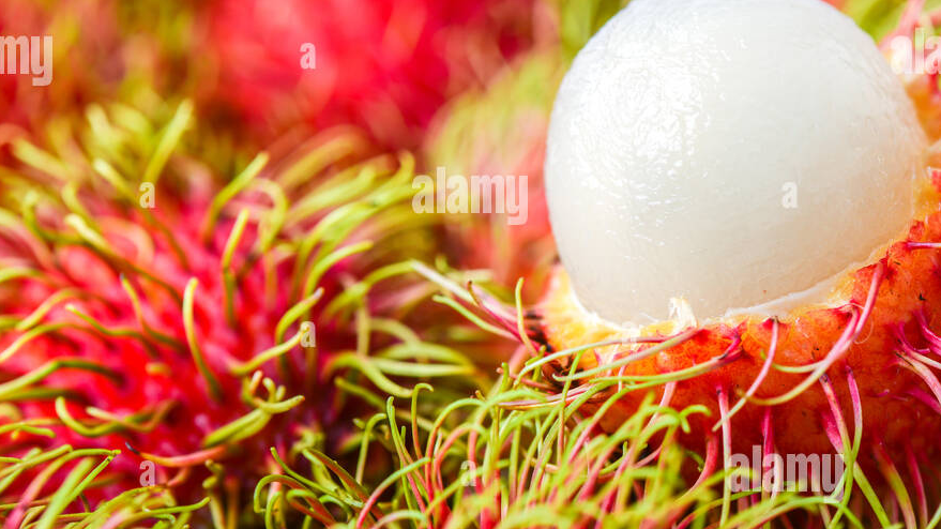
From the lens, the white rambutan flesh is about 146 millimetres away.
